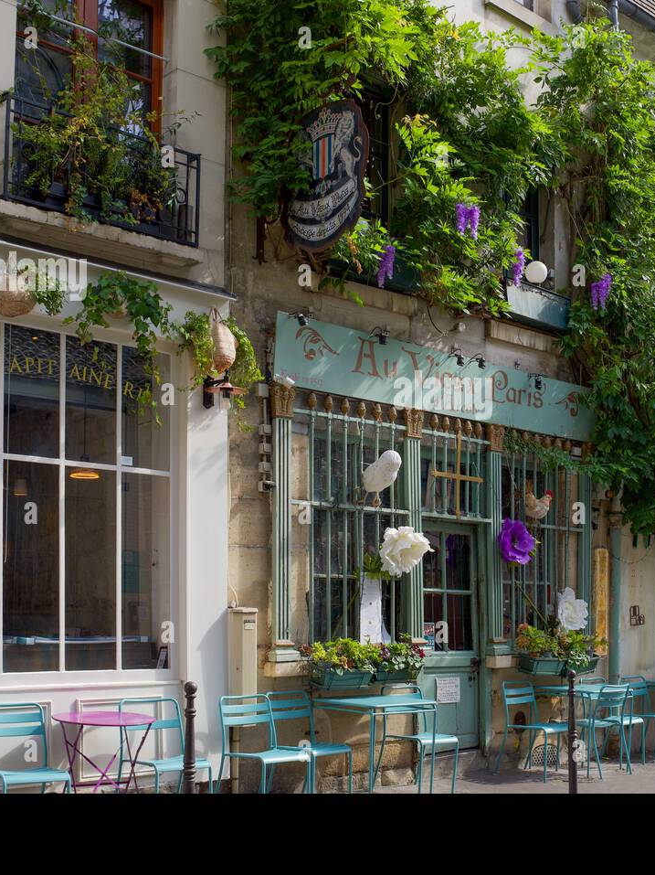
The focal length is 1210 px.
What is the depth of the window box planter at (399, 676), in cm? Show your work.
Edge pixels: (372, 677), (418, 674)
Real size: about 37.6 cm
Size in pixels = sqrt((418 - 372)^2 + (677 - 674)^2) = 46 px
Depth = focal length * real size / size in pixels = 1210 * 37.6 / 46 = 989.0 cm
